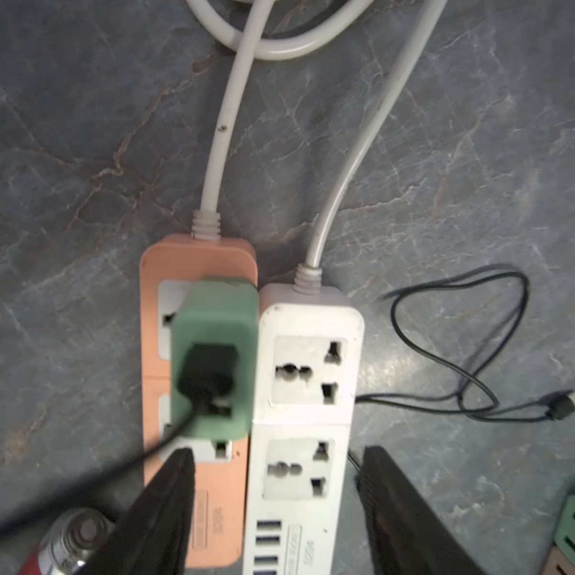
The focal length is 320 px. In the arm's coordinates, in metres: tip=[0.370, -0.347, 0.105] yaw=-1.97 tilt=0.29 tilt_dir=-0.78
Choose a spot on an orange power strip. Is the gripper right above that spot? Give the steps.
Orange power strip: pixel (179, 260)
Going straight down, the gripper lands at: (260, 389)
Error right in the picture ≈ -0.032 m
Error up in the picture ≈ 0.052 m
Picture right, in the arm's axes = (cos(yaw), sin(yaw)) = (cos(-1.97), sin(-1.97)) = (-0.389, -0.921)
Picture up, in the arm's axes = (-sin(yaw), cos(yaw)) = (0.921, -0.389)
Move = error right × picture right + error up × picture up = -0.032 × (-0.389, -0.921) + 0.052 × (0.921, -0.389) = (0.060, 0.009) m
New position = tip + move = (0.370, -0.347) + (0.060, 0.009) = (0.430, -0.338) m
Length of the move = √(0.060² + 0.009²) = 0.061 m
Lined up (within 0.02 m)? 0.061 ≥ 0.02, so no
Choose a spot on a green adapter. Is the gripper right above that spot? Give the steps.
Green adapter: pixel (215, 324)
Going straight down, the gripper lands at: (260, 389)
Error right in the picture ≈ -0.015 m
Error up in the picture ≈ 0.039 m
Picture right, in the arm's axes = (cos(yaw), sin(yaw)) = (cos(-1.97), sin(-1.97)) = (-0.389, -0.921)
Picture up, in the arm's axes = (-sin(yaw), cos(yaw)) = (0.921, -0.389)
Move = error right × picture right + error up × picture up = -0.015 × (-0.389, -0.921) + 0.039 × (0.921, -0.389) = (0.042, -0.001) m
New position = tip + move = (0.370, -0.347) + (0.042, -0.001) = (0.412, -0.348) m
Length of the move = √(0.042² + (-0.001)²) = 0.042 m
Lined up (within 0.02 m)? 0.042 ≥ 0.02, so no
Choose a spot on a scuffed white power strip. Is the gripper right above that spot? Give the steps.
Scuffed white power strip: pixel (311, 328)
Going straight down, the gripper lands at: (260, 389)
Error right in the picture ≈ 0.021 m
Error up in the picture ≈ 0.025 m
Picture right, in the arm's axes = (cos(yaw), sin(yaw)) = (cos(-1.97), sin(-1.97)) = (-0.389, -0.921)
Picture up, in the arm's axes = (-sin(yaw), cos(yaw)) = (0.921, -0.389)
Move = error right × picture right + error up × picture up = 0.021 × (-0.389, -0.921) + 0.025 × (0.921, -0.389) = (0.015, -0.029) m
New position = tip + move = (0.370, -0.347) + (0.015, -0.029) = (0.385, -0.376) m
Length of the move = √(0.015² + (-0.029)²) = 0.033 m
Lined up (within 0.02 m)? 0.033 ≥ 0.02, so no
